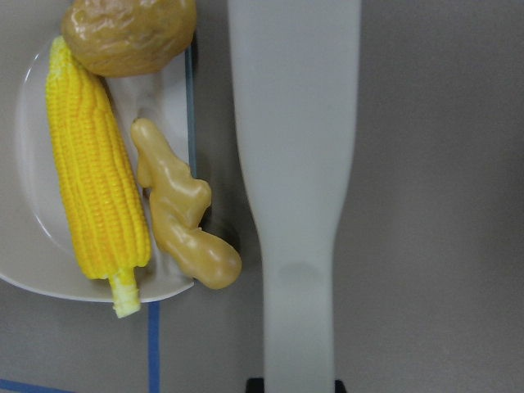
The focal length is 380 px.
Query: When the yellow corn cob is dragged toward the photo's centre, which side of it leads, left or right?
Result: right
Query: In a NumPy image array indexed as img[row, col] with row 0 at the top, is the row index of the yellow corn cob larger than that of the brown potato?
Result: yes
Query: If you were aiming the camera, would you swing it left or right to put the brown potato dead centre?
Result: left
